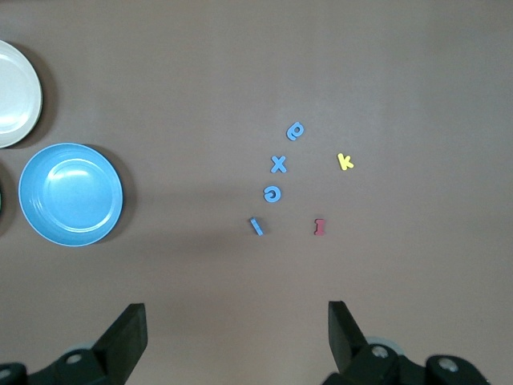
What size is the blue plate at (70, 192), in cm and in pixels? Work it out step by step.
Real size ~ 19.7 cm
Edge pixels: (19, 194), (122, 194)
Size in pixels = 122 - 19 = 103 px
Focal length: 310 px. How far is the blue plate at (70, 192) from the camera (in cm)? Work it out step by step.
Distance = focal length * real size / size in pixels = 310 * 19.7 / 103 = 59.3 cm
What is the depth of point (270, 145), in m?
0.595
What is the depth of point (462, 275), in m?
0.619
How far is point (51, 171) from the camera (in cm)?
59.8
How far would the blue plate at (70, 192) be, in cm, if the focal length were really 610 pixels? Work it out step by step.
Distance = focal length * real size / size in pixels = 610 * 19.7 / 103 = 116.7 cm
